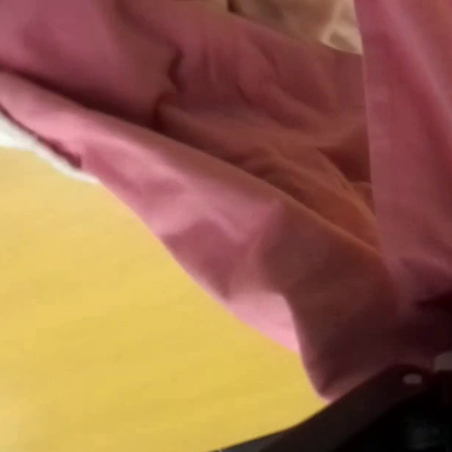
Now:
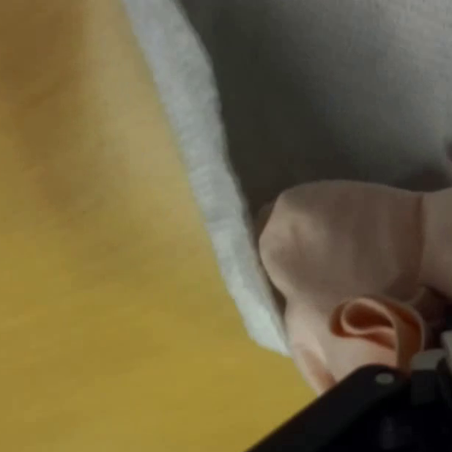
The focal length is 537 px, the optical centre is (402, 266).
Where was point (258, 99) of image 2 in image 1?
out of view
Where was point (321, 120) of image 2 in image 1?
out of view
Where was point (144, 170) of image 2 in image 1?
out of view
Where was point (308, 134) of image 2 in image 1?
out of view
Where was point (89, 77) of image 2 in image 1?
out of view
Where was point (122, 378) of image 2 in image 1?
out of view
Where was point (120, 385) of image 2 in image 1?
out of view
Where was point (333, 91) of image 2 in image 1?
out of view
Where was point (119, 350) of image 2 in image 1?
out of view
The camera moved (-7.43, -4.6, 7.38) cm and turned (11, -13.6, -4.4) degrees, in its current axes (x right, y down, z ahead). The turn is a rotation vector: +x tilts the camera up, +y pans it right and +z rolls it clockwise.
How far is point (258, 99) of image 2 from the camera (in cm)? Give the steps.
Same point in image 1: out of view, so can't triangulate
Depth ~ 26.0 cm
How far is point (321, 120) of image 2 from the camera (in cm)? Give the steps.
Same point in image 1: out of view, so can't triangulate
Depth ~ 26.5 cm
